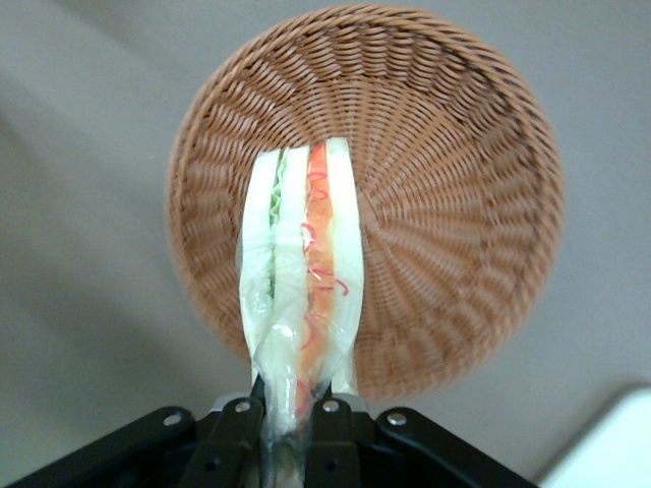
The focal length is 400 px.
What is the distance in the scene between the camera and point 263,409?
0.399ft

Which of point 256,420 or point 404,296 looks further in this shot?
point 404,296

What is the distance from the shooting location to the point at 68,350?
1.280 ft

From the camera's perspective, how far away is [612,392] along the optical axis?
351mm

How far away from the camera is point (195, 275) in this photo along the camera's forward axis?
316 mm

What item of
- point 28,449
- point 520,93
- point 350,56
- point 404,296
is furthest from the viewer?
point 28,449

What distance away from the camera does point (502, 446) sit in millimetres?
368

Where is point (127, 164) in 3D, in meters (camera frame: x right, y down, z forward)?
(-0.182, -0.077, 0.356)

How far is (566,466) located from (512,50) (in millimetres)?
372

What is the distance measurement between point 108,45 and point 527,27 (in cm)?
35.1

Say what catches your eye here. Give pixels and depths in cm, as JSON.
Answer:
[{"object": "basket", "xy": [458, 203], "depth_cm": 32.0}, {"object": "sandwich", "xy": [303, 276], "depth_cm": 15.3}]

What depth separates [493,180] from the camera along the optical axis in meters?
0.31

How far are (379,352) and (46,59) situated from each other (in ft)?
1.27

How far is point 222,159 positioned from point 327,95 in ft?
0.33

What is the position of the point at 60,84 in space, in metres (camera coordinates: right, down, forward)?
(-0.239, -0.147, 0.350)

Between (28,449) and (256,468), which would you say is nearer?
(256,468)

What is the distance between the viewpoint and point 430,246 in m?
0.33

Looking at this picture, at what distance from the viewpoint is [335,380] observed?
134mm
